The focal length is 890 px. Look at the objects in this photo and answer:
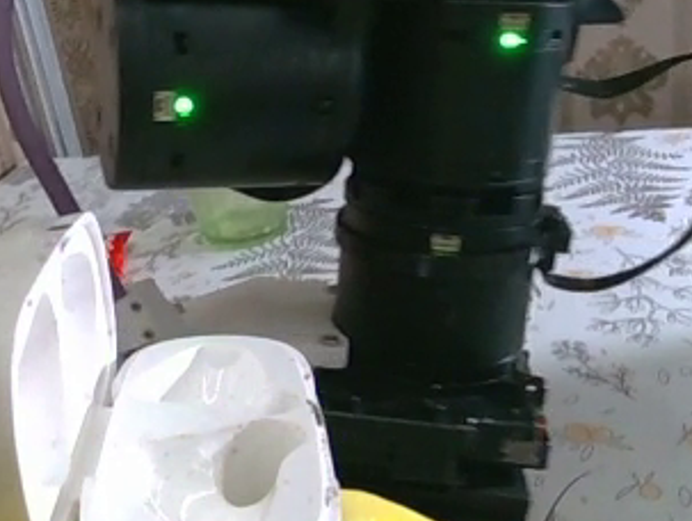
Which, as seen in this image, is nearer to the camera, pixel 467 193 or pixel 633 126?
pixel 467 193

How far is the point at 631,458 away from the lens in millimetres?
397

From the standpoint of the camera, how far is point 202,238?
636 mm

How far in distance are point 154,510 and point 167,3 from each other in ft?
0.524

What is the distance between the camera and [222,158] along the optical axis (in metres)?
0.213

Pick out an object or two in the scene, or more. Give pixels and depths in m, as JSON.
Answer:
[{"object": "open charging case", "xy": [208, 519], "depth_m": 0.065}]

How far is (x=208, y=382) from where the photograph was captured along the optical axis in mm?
86

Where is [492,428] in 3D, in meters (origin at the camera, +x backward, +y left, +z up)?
(-0.241, -0.037, -0.043)

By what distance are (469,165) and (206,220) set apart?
39.7 cm

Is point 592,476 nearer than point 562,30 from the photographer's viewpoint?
No

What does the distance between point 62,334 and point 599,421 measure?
37.7cm

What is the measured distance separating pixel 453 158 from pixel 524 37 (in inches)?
1.36

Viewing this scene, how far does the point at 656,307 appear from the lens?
0.496 m

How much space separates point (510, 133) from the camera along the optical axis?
9.33 inches

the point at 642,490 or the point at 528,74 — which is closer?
the point at 528,74

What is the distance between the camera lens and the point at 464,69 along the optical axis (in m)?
0.229

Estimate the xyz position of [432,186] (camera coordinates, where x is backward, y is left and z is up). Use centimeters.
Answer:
(-24.1, -2.2, 2.0)

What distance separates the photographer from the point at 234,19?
20.8 cm
